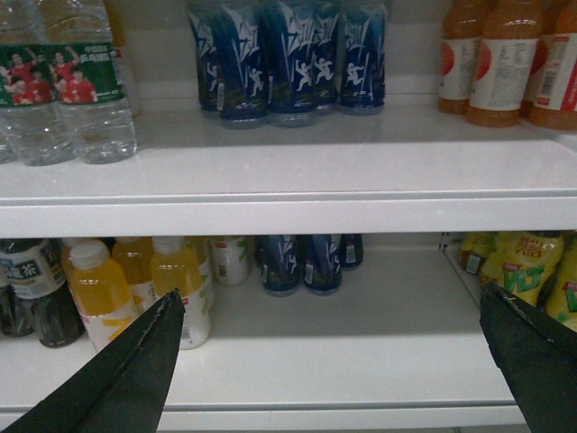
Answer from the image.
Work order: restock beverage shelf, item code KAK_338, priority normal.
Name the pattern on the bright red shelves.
The shelves are plain white.
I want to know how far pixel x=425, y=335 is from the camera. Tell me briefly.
The z-distance from the camera to pixel x=425, y=335 is 560 millimeters.
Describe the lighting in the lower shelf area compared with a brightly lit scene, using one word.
Dim
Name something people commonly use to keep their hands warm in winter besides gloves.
Mittens or pockets
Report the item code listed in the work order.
The item code is KAK_338.
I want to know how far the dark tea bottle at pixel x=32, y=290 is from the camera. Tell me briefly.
The dark tea bottle at pixel x=32, y=290 sits 489 millimeters from the camera.
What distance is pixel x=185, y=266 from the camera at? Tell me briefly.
Pixel x=185, y=266 is at a depth of 482 millimeters.
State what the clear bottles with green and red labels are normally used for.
Holding drinking water
